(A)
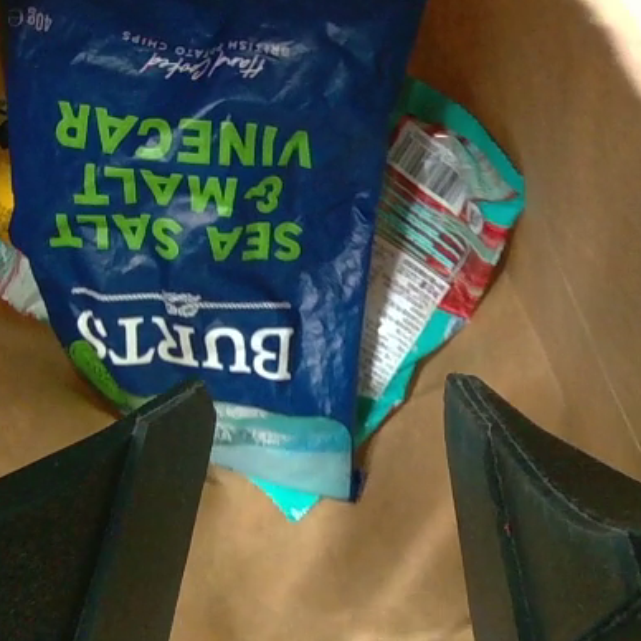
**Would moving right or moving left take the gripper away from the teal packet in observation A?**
left

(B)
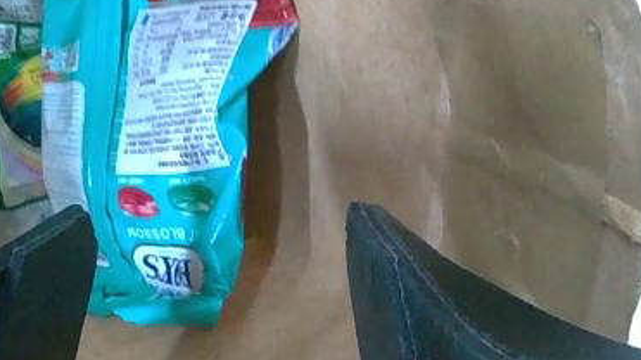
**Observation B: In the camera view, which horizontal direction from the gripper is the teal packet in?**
left

